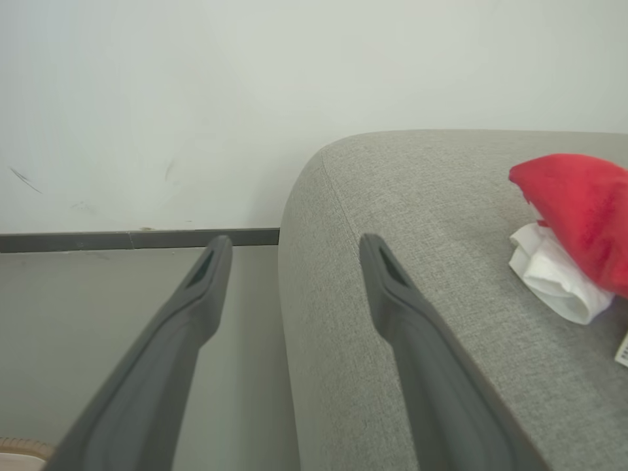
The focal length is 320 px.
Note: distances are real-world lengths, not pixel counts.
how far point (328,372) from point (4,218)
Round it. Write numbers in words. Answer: seventy-seven centimetres
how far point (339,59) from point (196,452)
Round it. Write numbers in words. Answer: sixty-four centimetres
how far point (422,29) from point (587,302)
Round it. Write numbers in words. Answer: fifty-one centimetres
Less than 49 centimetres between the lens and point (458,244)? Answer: yes
